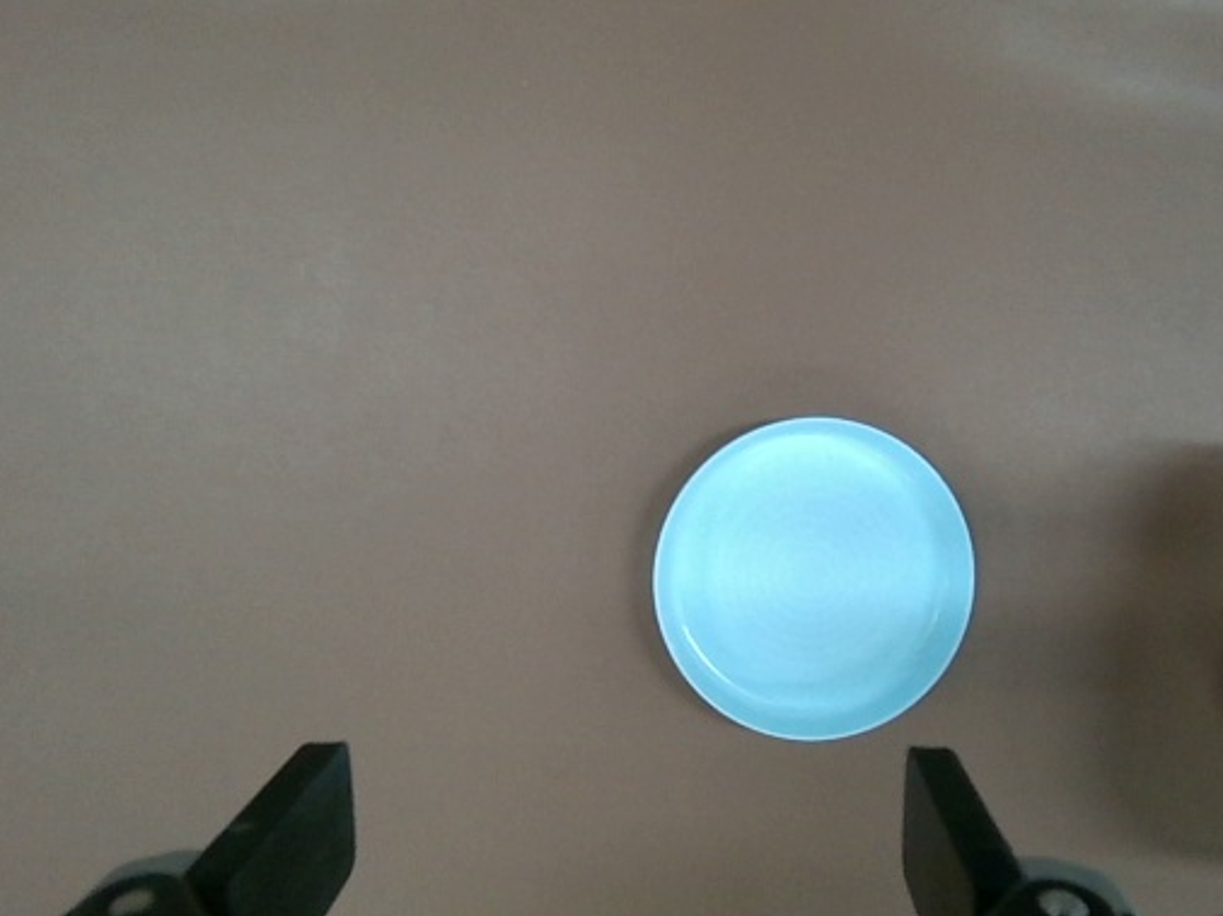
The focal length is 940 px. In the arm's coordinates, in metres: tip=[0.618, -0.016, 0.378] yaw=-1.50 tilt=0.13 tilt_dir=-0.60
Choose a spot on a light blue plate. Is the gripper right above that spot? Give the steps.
Light blue plate: at (815, 554)
Going straight down, the gripper lands at: (619, 561)
Error right in the image ~ 0.114 m
Error up in the image ~ 0.001 m
Image right, in the arm's axes = (cos(yaw), sin(yaw)) = (cos(-1.50), sin(-1.50)) = (0.071, -0.997)
Image up, in the arm's axes = (-sin(yaw), cos(yaw)) = (0.997, 0.071)
Move = error right * image right + error up * image up = 0.114 * (0.071, -0.997) + 0.001 * (0.997, 0.071) = (0.009, -0.114) m
Goal = tip + move = (0.618, -0.016) + (0.009, -0.114) = (0.627, -0.130) m
Distance to move = sqrt(0.009**2 + (-0.114)**2) = 0.114 m
Lined up (within 0.02 m)? 0.114 >= 0.02, so no
